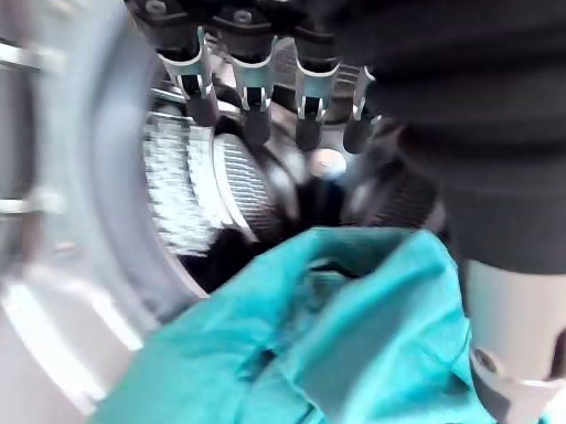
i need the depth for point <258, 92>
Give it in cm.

15cm

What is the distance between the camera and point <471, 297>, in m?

0.08m

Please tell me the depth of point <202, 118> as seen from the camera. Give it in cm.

18cm

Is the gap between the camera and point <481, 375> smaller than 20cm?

yes

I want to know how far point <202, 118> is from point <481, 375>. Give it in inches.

6in

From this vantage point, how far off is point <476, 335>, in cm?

8cm

